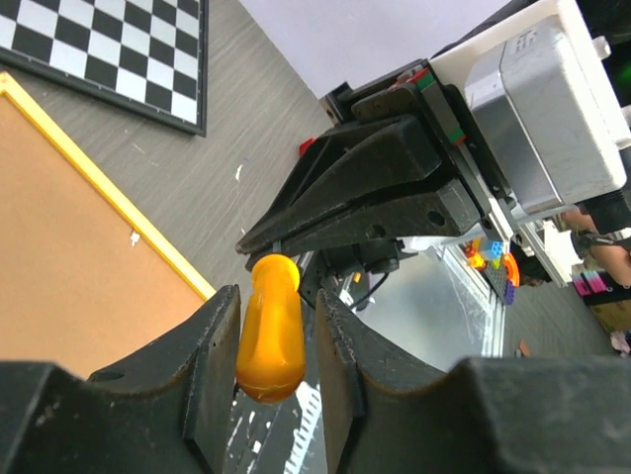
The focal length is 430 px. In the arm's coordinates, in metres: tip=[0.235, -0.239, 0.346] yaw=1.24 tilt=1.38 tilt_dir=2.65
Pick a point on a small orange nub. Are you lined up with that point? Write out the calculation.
Small orange nub: at (272, 348)
Where the gripper would land if lowered vertically: (275, 291)
Offset right in the image: about -0.011 m
Offset up in the image: about -0.023 m
Image right, in the arm's axes = (cos(yaw), sin(yaw)) = (cos(1.24), sin(1.24)) = (0.325, 0.946)
Image up, in the arm's axes = (-sin(yaw), cos(yaw)) = (-0.946, 0.325)
Move = offset right * image right + offset up * image up = -0.011 * (0.325, 0.946) + (-0.023) * (-0.946, 0.325) = (0.018, -0.018) m
Target = tip + move = (0.235, -0.239) + (0.018, -0.018) = (0.253, -0.257) m
Distance to move = sqrt(0.018^2 + (-0.018)^2) = 0.025 m
Lined up (within 0.02 m)? 0.025 >= 0.02, so no
